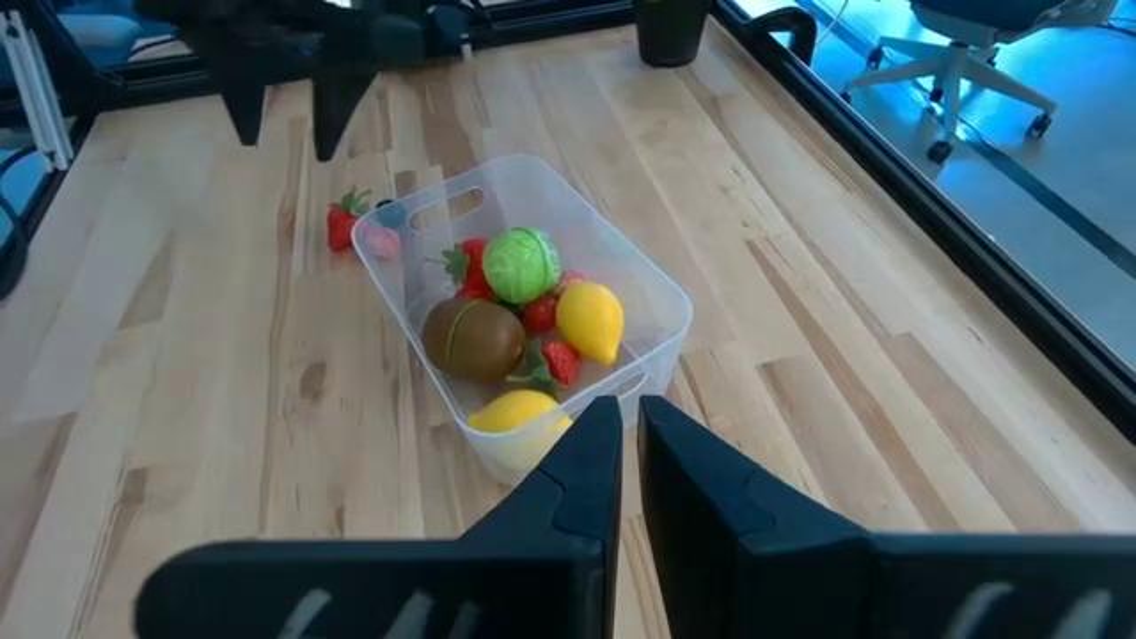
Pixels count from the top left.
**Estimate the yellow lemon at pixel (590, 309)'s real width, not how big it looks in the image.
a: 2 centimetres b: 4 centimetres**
b

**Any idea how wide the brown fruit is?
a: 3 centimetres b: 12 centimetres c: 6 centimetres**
c

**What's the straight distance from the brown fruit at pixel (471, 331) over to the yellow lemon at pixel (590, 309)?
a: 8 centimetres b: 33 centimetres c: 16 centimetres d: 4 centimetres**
a

